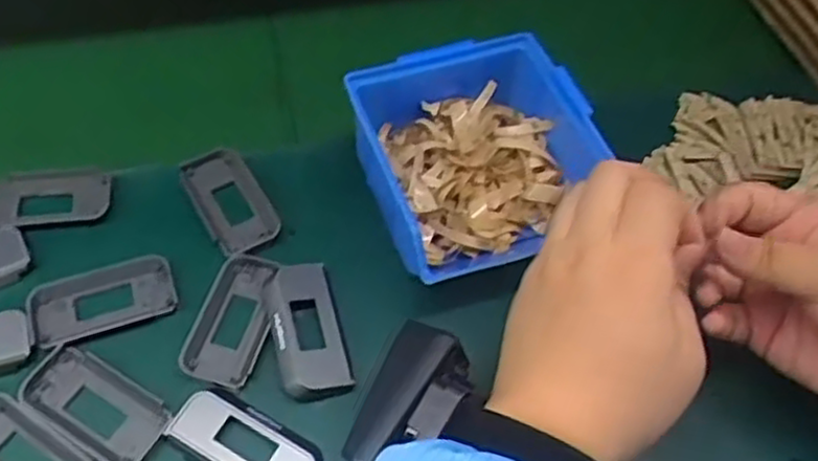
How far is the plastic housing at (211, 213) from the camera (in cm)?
46.3
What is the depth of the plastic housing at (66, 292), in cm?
42.7
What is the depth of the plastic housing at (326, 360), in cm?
41.9
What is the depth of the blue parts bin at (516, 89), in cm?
45.8
